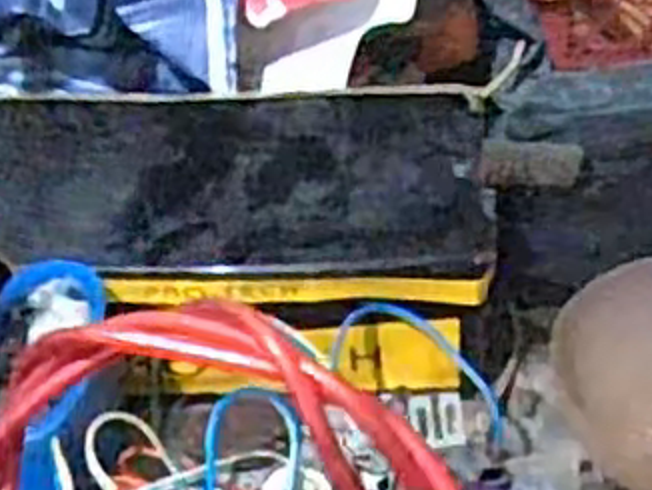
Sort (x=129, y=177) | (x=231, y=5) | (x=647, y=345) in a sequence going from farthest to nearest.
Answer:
(x=647, y=345) > (x=129, y=177) > (x=231, y=5)

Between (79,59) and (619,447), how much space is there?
0.538m

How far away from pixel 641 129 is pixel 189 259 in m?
0.388

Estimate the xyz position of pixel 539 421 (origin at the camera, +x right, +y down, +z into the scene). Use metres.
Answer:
(0.177, 0.147, 1.081)

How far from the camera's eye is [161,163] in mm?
960

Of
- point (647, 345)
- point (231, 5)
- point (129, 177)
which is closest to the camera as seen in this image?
point (231, 5)

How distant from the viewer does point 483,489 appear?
2.978ft

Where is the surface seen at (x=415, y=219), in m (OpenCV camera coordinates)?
(0.068, -0.020, 0.982)

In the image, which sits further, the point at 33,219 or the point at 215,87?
the point at 33,219

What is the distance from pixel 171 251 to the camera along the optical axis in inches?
39.73

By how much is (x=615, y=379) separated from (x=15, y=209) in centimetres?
50.7

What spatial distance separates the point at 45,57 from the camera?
35.83 inches

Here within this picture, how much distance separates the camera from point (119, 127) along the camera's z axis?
3.084 feet

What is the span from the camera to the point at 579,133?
3.504ft

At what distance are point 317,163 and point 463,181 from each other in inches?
4.30

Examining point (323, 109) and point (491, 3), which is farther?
point (491, 3)

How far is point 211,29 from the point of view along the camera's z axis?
2.849ft

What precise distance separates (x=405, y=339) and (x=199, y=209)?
0.724 feet

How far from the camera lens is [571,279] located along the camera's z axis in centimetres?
109.6

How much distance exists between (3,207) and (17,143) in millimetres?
59

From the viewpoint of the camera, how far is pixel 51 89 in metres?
0.926

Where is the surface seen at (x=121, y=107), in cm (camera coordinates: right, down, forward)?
(-15.1, -10.2, 93.3)

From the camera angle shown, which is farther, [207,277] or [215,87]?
[207,277]
